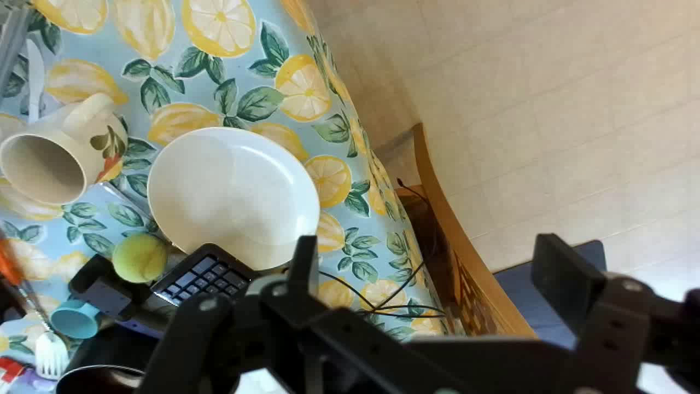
- Held up at the same distance, which would hide a smaller area of the wall behind it, the yellow-green ball or the white plate at [232, 189]?
= the yellow-green ball
- Tearing strips off a print of this image starting at its top, which of the blue cup or the yellow-green ball is torn away first?
= the yellow-green ball
- With a gradient filter shading the upper part of the frame, which of the blue cup or the yellow-green ball receives heavier shading?
= the yellow-green ball
